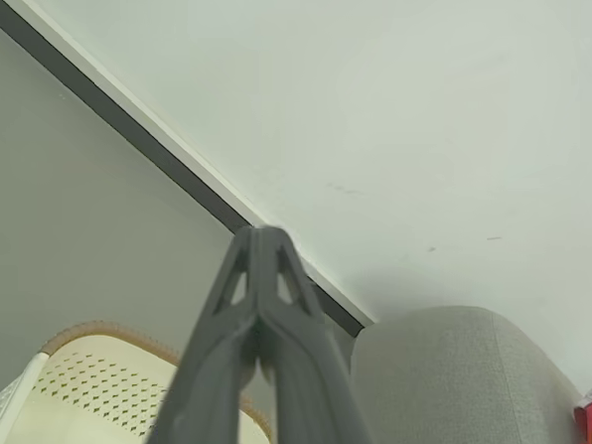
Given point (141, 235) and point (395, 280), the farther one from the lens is point (395, 280).
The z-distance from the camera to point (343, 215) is 784mm.
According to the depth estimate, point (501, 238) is 787mm from the camera.
